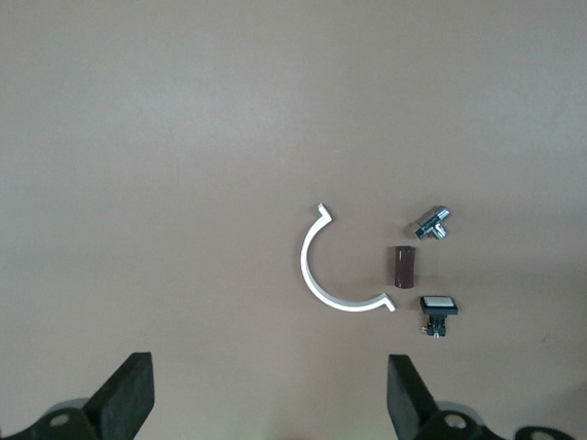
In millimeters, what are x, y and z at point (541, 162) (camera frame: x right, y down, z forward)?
(362, -83, 577)

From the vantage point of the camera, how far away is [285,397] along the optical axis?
2.248 feet

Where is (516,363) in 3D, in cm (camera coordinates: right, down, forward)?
(35.9, 23.1, 63.1)

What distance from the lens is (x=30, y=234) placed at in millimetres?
686

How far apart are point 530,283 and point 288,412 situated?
45.3 centimetres

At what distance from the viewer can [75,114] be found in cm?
64.0

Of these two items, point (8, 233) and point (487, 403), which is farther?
point (8, 233)

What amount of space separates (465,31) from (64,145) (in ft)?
2.100

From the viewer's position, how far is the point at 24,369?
733 millimetres

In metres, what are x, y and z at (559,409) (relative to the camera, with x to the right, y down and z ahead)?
(0.433, 0.309, 0.636)

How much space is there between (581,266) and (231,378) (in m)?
0.590

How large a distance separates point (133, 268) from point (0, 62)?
391mm

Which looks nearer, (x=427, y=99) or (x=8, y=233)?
(x=427, y=99)

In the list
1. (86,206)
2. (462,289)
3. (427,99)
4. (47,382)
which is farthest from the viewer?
(47,382)

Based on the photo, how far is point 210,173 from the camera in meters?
0.633

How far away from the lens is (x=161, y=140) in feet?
2.075

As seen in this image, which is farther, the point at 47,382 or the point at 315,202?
the point at 47,382

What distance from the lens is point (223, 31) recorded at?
595mm

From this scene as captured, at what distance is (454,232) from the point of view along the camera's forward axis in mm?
607

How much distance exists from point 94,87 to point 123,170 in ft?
0.443

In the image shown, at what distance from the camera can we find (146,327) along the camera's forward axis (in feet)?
2.268

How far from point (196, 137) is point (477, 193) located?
43.7 centimetres

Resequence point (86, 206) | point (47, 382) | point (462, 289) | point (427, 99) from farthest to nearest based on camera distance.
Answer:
point (47, 382) > point (86, 206) > point (462, 289) > point (427, 99)
